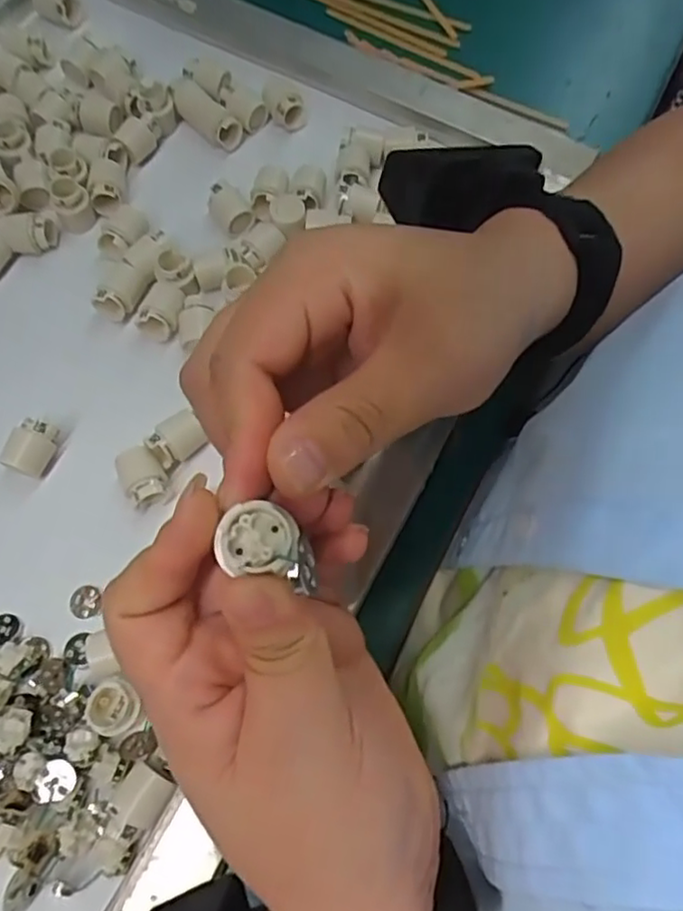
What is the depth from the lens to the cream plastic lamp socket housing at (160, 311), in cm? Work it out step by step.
Edges: (167, 281), (152, 339)
Actual size across the line of sight: about 3.2 cm
Size in the image = sqrt((167 - 152)^2 + (339 - 281)^2) = 60 px
Focal length: about 620 px
Distance from the camera = focal length * actual size / size in the image = 620 * 3.2 / 60 = 33.1 cm
